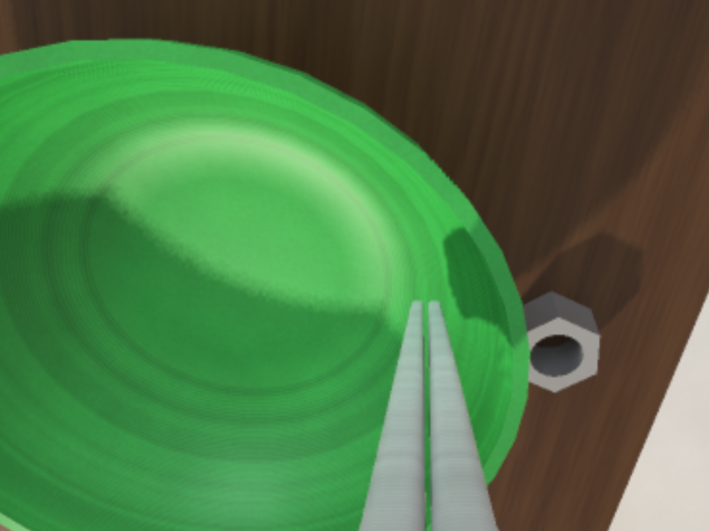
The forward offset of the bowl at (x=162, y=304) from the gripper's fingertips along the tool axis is 2cm.
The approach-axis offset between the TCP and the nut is 2cm.
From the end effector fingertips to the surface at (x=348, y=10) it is 7cm.
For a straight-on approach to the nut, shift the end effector 3cm right and 2cm down.
